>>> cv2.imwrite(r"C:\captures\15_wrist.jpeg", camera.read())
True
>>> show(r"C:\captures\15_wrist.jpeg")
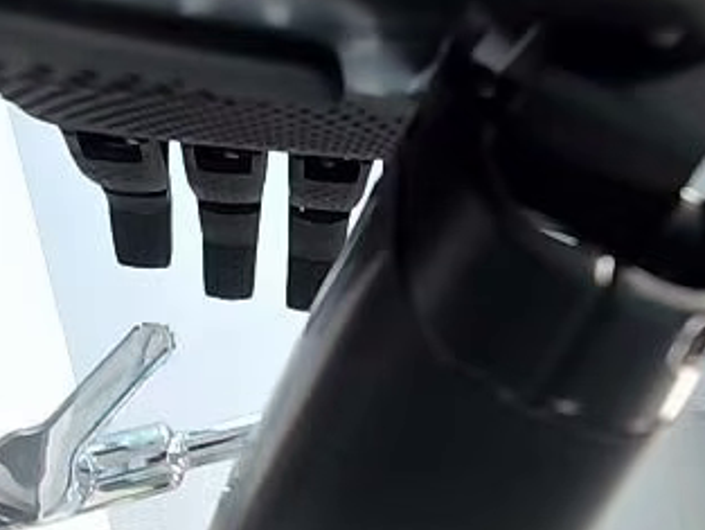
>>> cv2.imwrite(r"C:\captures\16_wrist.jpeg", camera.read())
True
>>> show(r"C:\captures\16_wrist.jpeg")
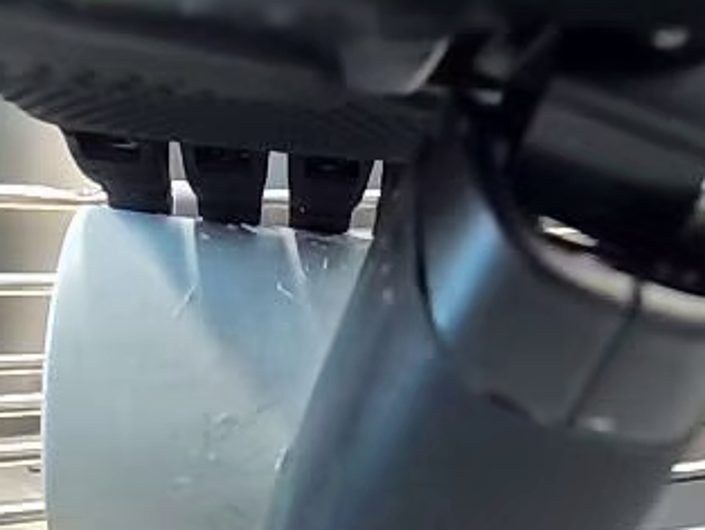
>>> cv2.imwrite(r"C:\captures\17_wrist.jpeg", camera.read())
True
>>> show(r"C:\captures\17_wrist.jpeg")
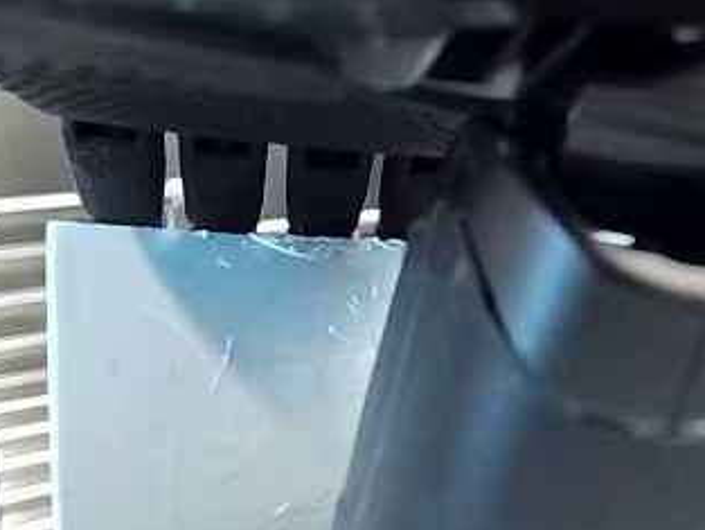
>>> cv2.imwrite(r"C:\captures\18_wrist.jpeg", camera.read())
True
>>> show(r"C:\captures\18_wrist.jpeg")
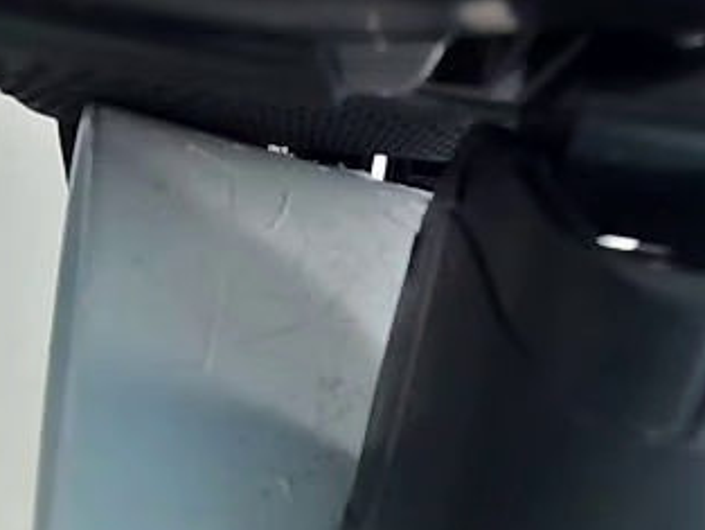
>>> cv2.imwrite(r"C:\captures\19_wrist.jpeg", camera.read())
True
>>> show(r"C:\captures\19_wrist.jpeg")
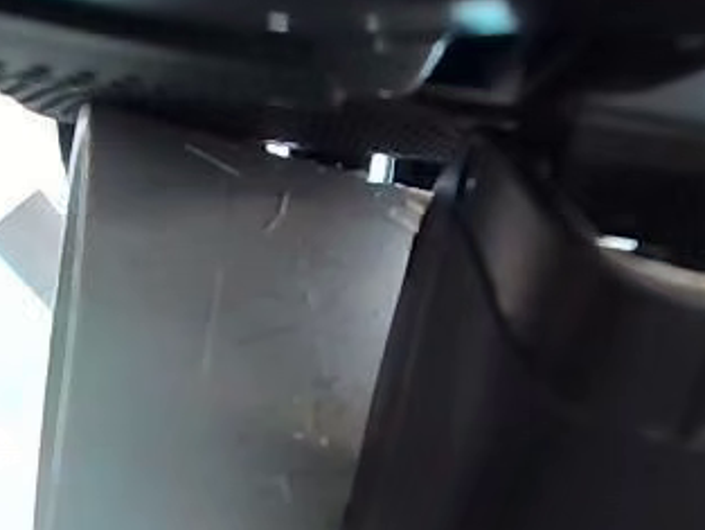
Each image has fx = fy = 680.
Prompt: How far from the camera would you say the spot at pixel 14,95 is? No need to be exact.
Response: roughly 7cm

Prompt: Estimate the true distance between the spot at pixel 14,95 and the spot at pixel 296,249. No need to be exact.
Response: roughly 3cm

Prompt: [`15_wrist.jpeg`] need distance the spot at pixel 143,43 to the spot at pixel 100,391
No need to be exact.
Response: roughly 29cm

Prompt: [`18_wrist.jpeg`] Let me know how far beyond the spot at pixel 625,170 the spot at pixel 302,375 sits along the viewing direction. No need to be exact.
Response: roughly 3cm

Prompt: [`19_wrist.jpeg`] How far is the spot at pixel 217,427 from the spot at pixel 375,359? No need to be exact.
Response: roughly 2cm

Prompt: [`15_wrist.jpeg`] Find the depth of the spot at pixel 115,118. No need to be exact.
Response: roughly 8cm

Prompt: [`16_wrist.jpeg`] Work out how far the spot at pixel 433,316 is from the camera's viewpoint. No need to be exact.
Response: roughly 6cm

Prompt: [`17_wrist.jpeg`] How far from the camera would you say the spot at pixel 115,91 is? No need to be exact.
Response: roughly 7cm

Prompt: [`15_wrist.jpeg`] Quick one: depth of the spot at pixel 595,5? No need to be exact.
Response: roughly 5cm

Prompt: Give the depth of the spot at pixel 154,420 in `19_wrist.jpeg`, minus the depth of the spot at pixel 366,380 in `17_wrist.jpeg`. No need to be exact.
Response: -5cm

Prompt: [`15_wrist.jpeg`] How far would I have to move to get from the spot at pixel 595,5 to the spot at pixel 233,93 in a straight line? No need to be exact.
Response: roughly 3cm

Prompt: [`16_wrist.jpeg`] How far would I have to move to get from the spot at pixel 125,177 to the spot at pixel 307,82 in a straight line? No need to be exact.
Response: roughly 7cm

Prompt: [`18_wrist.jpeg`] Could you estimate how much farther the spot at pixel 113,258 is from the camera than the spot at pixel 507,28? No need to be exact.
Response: roughly 3cm

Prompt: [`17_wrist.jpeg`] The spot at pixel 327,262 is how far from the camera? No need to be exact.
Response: roughly 12cm

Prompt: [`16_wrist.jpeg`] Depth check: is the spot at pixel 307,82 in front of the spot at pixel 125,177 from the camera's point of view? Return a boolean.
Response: true

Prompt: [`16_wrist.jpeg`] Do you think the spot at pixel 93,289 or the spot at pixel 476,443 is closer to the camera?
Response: the spot at pixel 476,443

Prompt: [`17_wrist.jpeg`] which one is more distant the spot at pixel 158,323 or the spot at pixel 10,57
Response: the spot at pixel 158,323

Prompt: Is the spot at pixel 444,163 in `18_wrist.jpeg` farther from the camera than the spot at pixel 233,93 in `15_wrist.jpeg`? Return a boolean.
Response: true

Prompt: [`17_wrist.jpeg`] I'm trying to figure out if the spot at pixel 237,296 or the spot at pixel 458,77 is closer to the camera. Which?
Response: the spot at pixel 458,77

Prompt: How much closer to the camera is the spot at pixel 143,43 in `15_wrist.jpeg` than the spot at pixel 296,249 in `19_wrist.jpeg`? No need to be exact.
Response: 3cm

